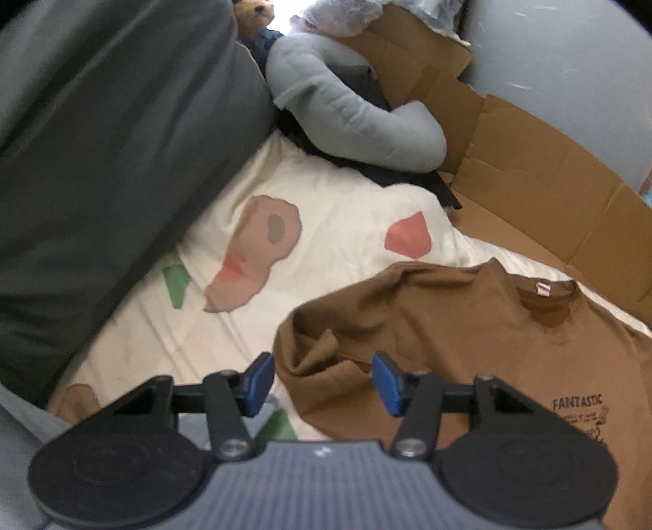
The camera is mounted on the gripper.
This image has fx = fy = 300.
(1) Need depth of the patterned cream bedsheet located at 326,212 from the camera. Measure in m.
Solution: I'd estimate 0.326 m.
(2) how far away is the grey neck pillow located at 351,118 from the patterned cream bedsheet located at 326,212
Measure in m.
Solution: Best guess: 0.114 m.
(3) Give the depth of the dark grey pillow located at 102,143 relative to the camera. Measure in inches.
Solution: Somewhere near 7.8 in.
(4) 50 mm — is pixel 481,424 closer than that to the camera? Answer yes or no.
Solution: no
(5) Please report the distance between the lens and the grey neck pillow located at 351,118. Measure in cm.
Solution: It's roughly 30.4 cm from the lens.
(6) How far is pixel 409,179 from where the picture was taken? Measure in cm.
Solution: Maybe 36.8 cm.
